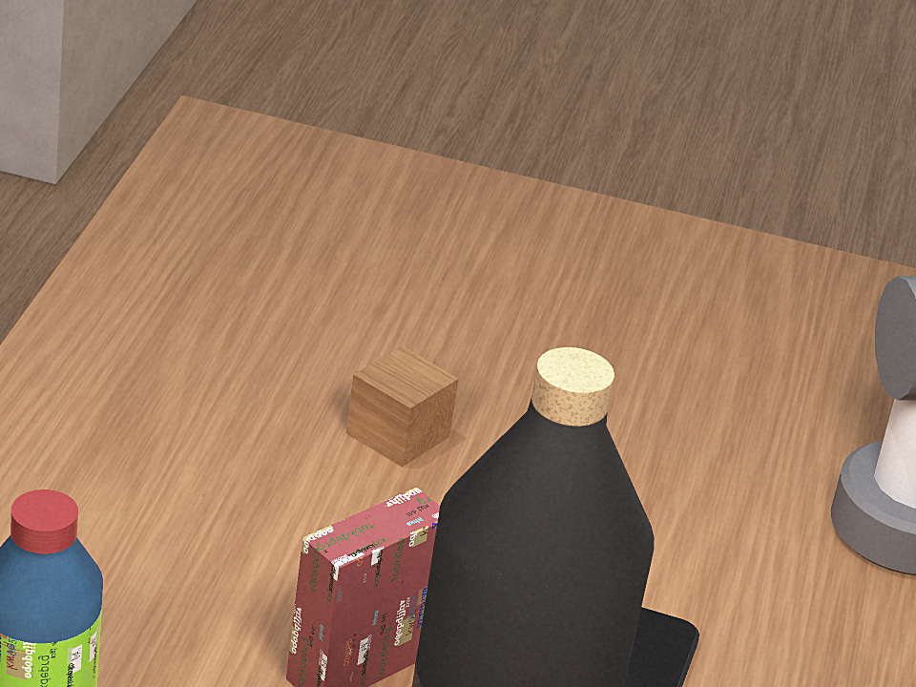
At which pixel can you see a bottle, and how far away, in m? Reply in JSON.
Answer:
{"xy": [540, 548], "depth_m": 1.008}

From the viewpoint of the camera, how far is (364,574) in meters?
1.247

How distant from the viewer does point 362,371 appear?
1.450 metres

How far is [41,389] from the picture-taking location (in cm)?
146.9

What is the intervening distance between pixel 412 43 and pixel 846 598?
2322 mm

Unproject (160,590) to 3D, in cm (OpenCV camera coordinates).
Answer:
(-15.3, 12.7, 134.1)

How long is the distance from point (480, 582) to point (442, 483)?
0.427 meters

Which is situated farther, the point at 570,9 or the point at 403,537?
the point at 570,9

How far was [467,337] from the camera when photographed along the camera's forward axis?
1.566 meters

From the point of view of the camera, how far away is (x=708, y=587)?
1.399 metres

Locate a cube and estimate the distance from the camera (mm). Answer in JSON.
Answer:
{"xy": [402, 405], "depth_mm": 1432}

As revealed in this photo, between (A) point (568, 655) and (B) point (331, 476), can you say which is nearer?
(A) point (568, 655)

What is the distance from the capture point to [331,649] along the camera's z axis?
4.133 feet

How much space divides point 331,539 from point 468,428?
25.7cm

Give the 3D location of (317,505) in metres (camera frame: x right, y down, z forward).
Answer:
(-0.077, 0.088, 1.415)

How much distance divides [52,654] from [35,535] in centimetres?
6.1

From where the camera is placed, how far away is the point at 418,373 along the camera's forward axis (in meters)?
1.455

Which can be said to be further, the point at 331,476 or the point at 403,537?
the point at 331,476

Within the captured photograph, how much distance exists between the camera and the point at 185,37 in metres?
3.574
